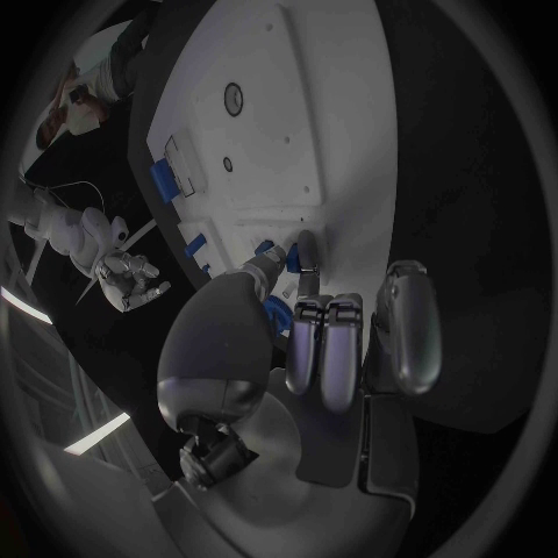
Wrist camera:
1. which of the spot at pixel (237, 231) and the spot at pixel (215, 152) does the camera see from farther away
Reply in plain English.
Of the spot at pixel (237, 231) and the spot at pixel (215, 152), the one farther from the camera is the spot at pixel (237, 231).
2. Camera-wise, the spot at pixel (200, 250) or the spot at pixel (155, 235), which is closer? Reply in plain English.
Depth-wise, of the spot at pixel (200, 250) and the spot at pixel (155, 235), the nearer is the spot at pixel (200, 250).
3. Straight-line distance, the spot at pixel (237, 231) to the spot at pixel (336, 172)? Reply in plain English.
Straight-line distance, the spot at pixel (237, 231) to the spot at pixel (336, 172): 130 mm.
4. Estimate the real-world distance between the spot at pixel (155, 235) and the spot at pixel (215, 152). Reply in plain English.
The distance of the spot at pixel (155, 235) from the spot at pixel (215, 152) is about 1405 mm.
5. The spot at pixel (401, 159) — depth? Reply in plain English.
From the lens, the spot at pixel (401, 159) is about 67 mm away.
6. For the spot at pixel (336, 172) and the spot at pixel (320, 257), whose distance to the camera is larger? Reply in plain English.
Measured from the camera, the farther of the spot at pixel (336, 172) and the spot at pixel (320, 257) is the spot at pixel (320, 257).
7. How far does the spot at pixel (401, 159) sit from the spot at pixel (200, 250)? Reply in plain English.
Taking depth into account, the spot at pixel (200, 250) and the spot at pixel (401, 159) are 324 mm apart.
